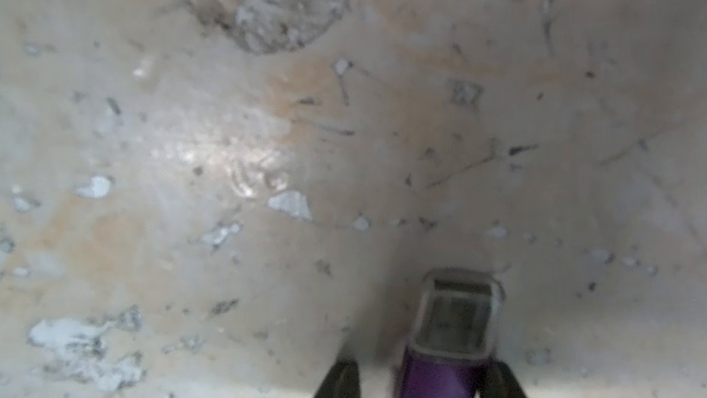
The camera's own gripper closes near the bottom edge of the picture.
Before approaching the purple drive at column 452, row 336, the arm must first move 1 centimetre to the right and 2 centimetres up.
